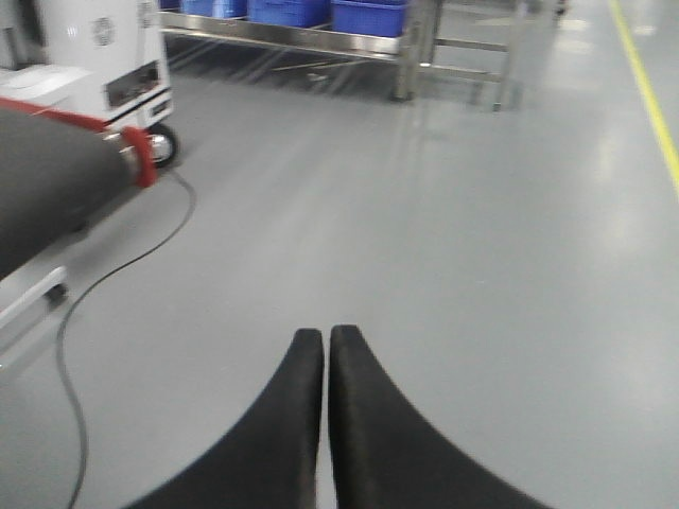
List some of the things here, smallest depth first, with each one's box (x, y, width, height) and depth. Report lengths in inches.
black conveyor belt: [0, 108, 133, 172]; 25.6 in
white machine cabinet: [0, 0, 178, 165]; 69.8 in
blue plastic crate: [332, 0, 75, 37]; 104.4 in
metal roller conveyor: [160, 0, 368, 110]; 110.3 in

